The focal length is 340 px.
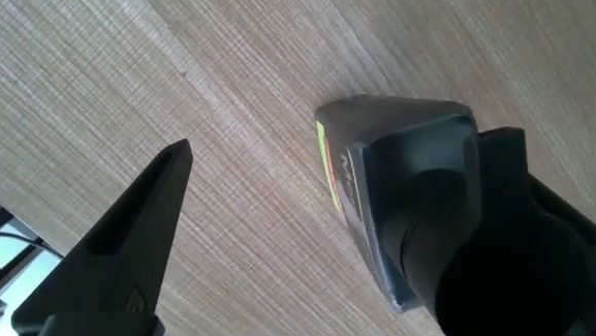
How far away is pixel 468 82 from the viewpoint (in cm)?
19.2

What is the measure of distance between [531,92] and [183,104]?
0.20 m

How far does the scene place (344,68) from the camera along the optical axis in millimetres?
183

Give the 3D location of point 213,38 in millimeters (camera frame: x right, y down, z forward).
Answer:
(-44, -67, 173)

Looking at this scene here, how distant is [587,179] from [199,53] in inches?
9.74

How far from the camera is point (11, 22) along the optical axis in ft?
0.53

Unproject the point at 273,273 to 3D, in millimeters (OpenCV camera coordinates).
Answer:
(-15, 65, 207)

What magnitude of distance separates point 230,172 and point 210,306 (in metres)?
0.09

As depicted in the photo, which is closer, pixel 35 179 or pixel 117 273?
pixel 117 273

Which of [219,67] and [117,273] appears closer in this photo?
[117,273]

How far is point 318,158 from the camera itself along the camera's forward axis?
19.3 centimetres

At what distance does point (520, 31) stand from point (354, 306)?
191 mm

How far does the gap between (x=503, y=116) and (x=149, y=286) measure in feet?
0.67

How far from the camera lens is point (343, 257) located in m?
0.21

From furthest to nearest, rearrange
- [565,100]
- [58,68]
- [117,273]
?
1. [565,100]
2. [58,68]
3. [117,273]

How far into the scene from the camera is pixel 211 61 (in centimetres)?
17.6

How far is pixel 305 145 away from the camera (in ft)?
0.63

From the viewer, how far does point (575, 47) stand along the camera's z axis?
0.636ft

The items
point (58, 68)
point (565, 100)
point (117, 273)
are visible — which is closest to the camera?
point (117, 273)

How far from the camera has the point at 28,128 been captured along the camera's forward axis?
174mm

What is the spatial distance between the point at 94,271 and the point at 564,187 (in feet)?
0.84

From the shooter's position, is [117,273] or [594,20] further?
[594,20]

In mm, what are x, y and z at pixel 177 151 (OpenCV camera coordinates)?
(-41, -6, 115)
